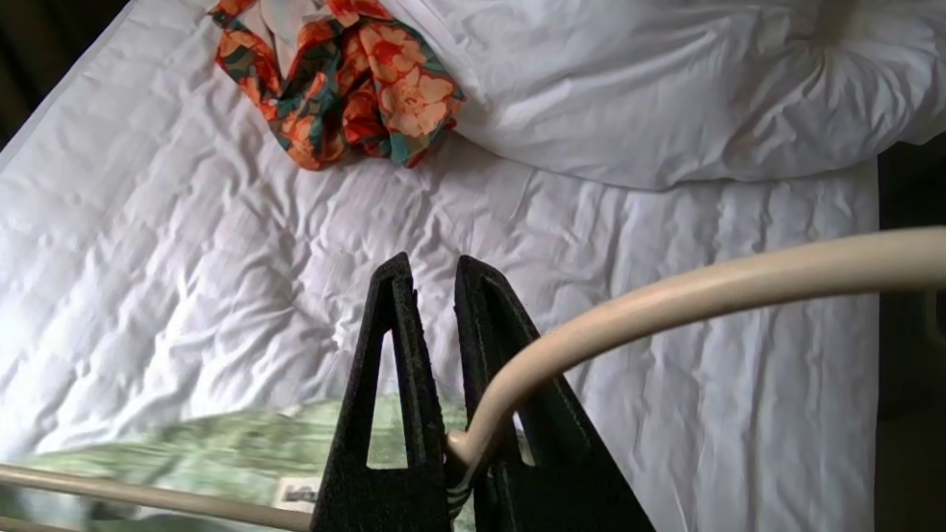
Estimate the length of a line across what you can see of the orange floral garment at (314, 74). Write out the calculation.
Actual span ~ 22.2 cm
Endpoints: (267, 122), (381, 6)
Span in pixels = sqrt((381 - 267)**2 + (122 - 6)**2) = 163 px
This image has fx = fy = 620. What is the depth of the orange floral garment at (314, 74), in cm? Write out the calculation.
Depth = focal length * actual span / span in pixels = 620 * 22.2 / 163 = 84.4 cm
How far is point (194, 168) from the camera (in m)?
0.837
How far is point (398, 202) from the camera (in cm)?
83.6
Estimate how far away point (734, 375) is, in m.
0.729
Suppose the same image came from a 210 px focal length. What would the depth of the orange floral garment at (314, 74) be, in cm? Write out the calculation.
Depth = focal length * actual span / span in pixels = 210 * 22.2 / 163 = 28.6 cm
